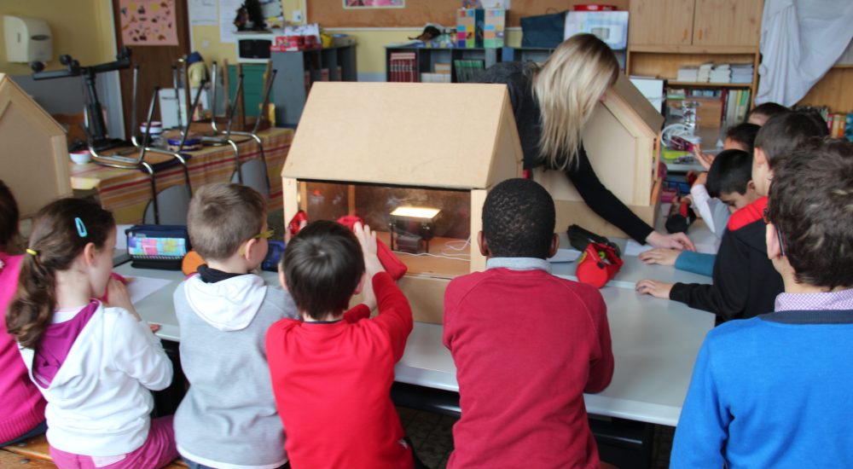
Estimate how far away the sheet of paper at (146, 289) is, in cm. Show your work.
Edge pixels: (132, 303), (171, 280)
Actual size ≈ 13.0 cm
Apparent size = √((171 - 132)² + (303 - 280)²) = 45 px
Focal length ≈ 700 px
Depth = focal length × actual size / apparent size = 700 × 13.0 / 45 = 202.2 cm
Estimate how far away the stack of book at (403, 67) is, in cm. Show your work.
Edge pixels: (387, 67), (418, 67)
Actual size ≈ 26.5 cm
Apparent size = 418 - 387 = 31 px
Depth = focal length × actual size / apparent size = 700 × 26.5 / 31 = 598.4 cm
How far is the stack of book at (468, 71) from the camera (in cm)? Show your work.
Edge pixels: (452, 66), (485, 66)
Actual size ≈ 26.9 cm
Apparent size = 485 - 452 = 33 px
Depth = focal length × actual size / apparent size = 700 × 26.9 / 33 = 570.6 cm
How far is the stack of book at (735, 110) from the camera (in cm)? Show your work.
Edge pixels: (734, 89), (734, 124)
Actual size ≈ 26.1 cm
Apparent size = 124 - 89 = 35 px
Depth = focal length × actual size / apparent size = 700 × 26.1 / 35 = 522.0 cm
